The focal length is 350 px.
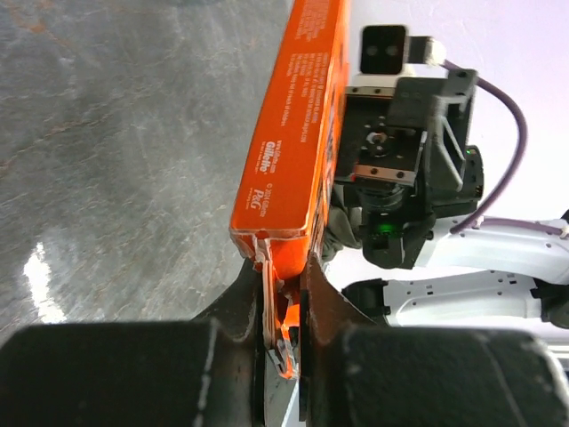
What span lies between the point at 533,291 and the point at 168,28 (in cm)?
50.2

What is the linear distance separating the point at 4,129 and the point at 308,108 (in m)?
0.142

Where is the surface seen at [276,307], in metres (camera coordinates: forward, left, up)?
(0.115, 0.005, -0.031)

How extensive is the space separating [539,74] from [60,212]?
0.845m

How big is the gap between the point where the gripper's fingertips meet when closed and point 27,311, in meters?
0.124

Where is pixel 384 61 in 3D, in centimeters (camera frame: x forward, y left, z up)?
(31.3, -8.6, 13.8)

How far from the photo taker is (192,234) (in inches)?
11.83

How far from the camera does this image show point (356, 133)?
290mm

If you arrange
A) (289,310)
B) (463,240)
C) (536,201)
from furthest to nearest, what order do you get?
1. (536,201)
2. (463,240)
3. (289,310)

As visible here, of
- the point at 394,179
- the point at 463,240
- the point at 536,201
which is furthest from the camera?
the point at 536,201

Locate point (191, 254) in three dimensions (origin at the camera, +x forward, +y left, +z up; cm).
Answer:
(29.6, 8.3, -3.4)

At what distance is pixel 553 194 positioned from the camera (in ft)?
2.426

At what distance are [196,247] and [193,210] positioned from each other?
33 millimetres

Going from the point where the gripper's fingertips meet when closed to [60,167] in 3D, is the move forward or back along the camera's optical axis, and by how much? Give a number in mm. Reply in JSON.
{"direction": "forward", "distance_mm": 34}

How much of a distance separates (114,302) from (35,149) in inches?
3.80

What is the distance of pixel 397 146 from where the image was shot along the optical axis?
0.279 m

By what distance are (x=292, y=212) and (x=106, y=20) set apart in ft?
0.707

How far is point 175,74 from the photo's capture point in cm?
29.7

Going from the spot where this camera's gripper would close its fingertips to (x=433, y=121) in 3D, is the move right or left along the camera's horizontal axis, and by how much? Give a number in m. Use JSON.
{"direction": "right", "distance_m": 0.080}

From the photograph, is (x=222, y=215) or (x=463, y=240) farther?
(x=463, y=240)

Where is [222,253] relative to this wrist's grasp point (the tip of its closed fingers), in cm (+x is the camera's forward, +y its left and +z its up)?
(20.1, 6.6, -2.1)

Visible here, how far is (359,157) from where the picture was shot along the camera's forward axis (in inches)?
11.03

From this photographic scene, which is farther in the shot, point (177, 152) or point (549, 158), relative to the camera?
point (549, 158)

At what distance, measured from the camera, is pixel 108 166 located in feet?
0.710

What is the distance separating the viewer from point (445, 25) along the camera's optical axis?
69.9 centimetres

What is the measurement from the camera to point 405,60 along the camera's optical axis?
311 mm

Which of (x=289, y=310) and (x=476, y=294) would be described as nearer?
(x=289, y=310)
